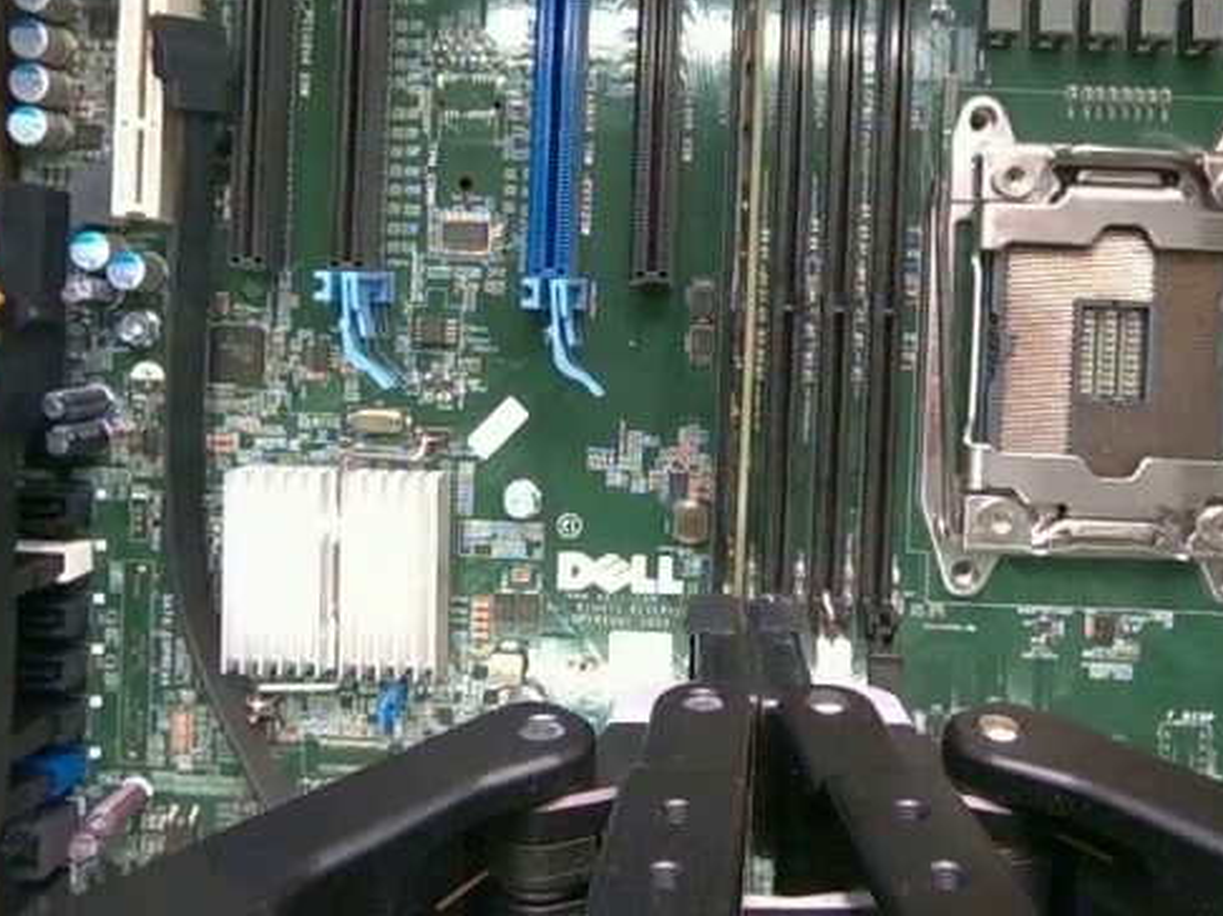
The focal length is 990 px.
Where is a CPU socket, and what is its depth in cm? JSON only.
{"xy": [1111, 288], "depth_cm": 20.4}
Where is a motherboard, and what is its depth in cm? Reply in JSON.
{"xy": [766, 174], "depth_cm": 20.5}
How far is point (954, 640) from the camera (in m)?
0.208
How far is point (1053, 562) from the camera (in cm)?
20.7
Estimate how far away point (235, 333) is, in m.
0.208
